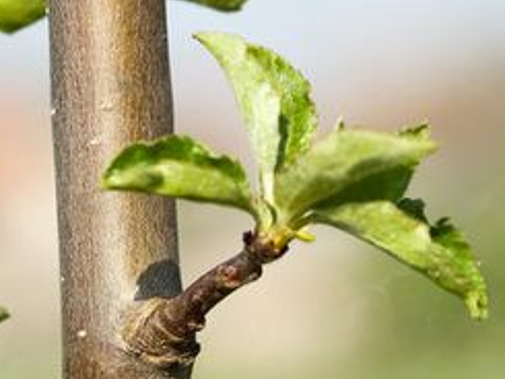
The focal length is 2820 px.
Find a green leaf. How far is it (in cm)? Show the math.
Position in the image: (417, 246)
Endpoints: (320, 207), (487, 287)
Span in the image = √((487 − 320)² + (287 − 207)²) = 185 px
Physical span ≈ 3.0 cm
Distance = focal length × physical span / span in the image = 2820 × 3.0 / 185 = 45.7 cm
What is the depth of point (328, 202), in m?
0.452
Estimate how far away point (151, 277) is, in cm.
47.8
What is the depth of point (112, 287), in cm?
47.8
